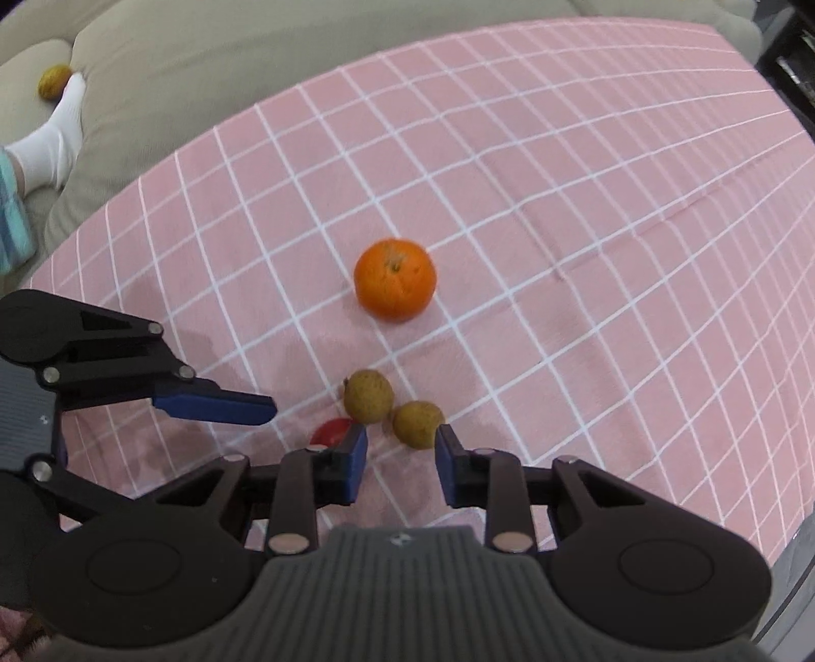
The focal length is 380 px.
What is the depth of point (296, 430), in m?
0.20
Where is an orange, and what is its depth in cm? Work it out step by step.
Position in the image: (395, 274)
Opposite edges: (356, 264), (433, 294)
Apparent size = √((433 - 356)² + (294 - 264)²) = 83 px
Physical size ≈ 4.2 cm
Distance from the camera = focal length · physical size / apparent size = 380 · 4.2 / 83 = 19.2 cm
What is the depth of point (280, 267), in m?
0.22
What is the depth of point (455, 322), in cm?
21.5
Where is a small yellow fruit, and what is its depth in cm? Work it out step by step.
Position in the image: (417, 421)
Opposite edges: (407, 445), (426, 401)
Apparent size = √((426 - 407)² + (445 - 401)²) = 48 px
Physical size ≈ 2.4 cm
Distance from the camera = focal length · physical size / apparent size = 380 · 2.4 / 48 = 19.0 cm
